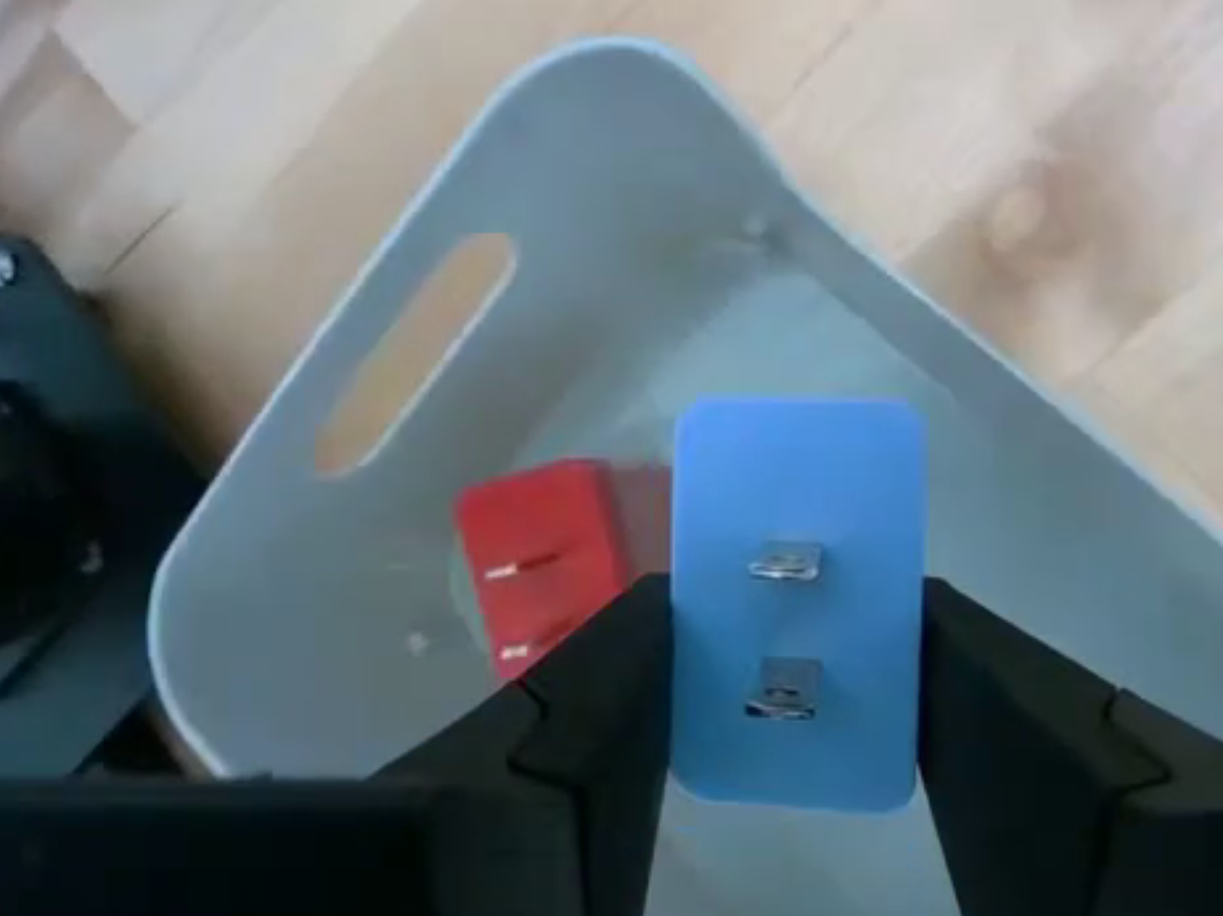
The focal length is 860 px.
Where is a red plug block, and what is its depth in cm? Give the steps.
Position in the image: (541, 530)
Edges: (476, 585), (627, 546)
Size in pixels = sqrt((627 - 476)^2 + (585 - 546)^2) = 156 px
Actual size ≈ 3.1 cm
Depth = focal length * actual size / size in pixels = 860 * 3.1 / 156 = 17.1 cm
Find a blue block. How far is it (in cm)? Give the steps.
Position in the image: (798, 469)
Edges: (799, 401), (799, 806)
Size in pixels = 806 - 401 = 405 px
Actual size ≈ 4.3 cm
Depth = focal length * actual size / size in pixels = 860 * 4.3 / 405 = 9.1 cm
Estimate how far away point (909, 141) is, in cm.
19.6
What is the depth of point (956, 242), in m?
0.193
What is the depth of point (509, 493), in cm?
16.8
